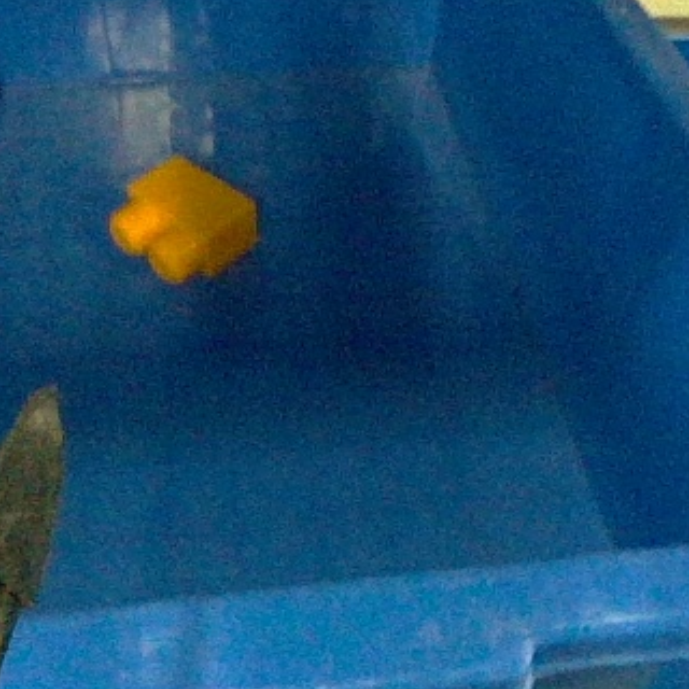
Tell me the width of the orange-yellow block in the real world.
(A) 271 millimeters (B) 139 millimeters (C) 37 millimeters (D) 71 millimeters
(D)
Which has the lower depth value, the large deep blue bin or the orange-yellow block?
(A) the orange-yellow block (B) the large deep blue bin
(B)
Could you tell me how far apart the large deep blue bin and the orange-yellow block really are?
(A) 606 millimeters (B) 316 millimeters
(B)
